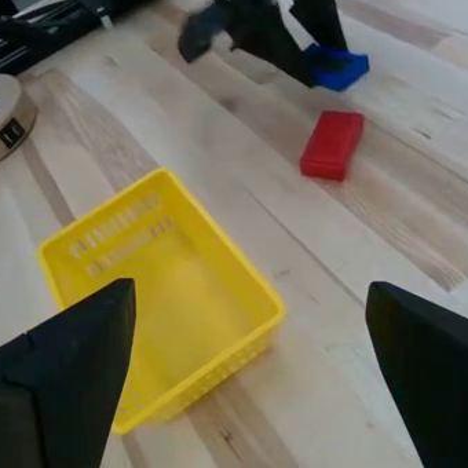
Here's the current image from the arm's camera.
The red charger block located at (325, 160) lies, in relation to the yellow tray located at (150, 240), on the right side of it in the image.
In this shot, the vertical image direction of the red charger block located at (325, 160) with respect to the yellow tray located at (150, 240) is up.
